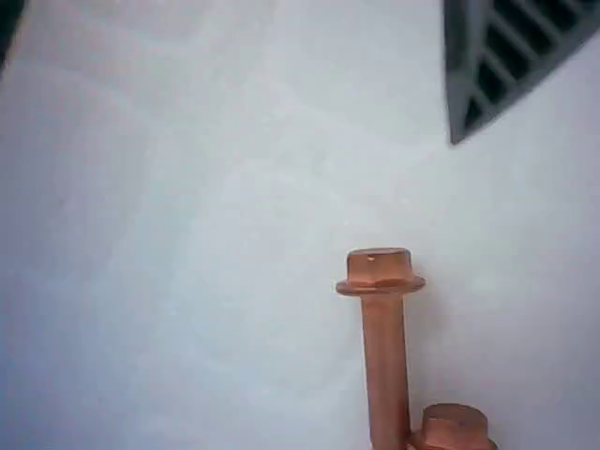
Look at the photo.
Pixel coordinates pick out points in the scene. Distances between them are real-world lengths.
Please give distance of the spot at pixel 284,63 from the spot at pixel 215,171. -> Approx. 0.043 metres.
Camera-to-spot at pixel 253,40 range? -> Approx. 0.147 metres.
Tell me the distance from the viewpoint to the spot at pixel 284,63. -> Approx. 0.143 metres.
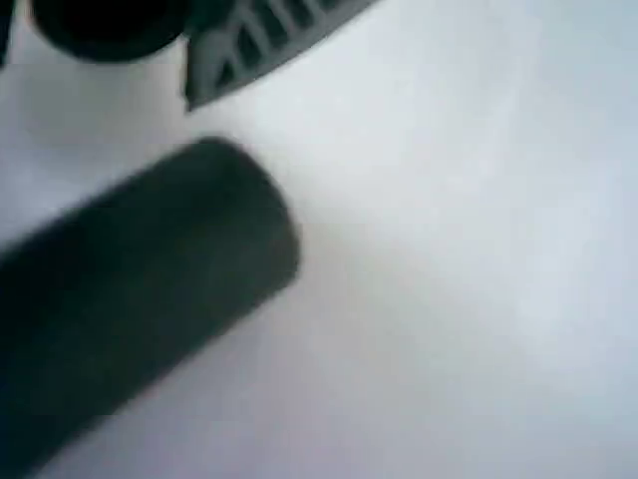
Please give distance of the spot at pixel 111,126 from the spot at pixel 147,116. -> Approx. 0.012 metres.
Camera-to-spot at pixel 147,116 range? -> Approx. 0.134 metres.
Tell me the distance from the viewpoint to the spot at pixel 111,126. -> Approx. 0.135 metres.
